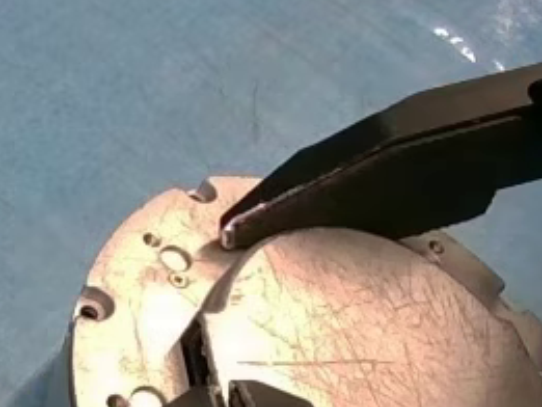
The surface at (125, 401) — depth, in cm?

~10.7 cm

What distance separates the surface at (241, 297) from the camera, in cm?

~11.8 cm

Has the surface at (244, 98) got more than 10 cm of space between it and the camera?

Yes

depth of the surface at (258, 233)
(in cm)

~13.2 cm

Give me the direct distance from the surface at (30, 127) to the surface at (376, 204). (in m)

~0.081 m

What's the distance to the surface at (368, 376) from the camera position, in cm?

~11.8 cm

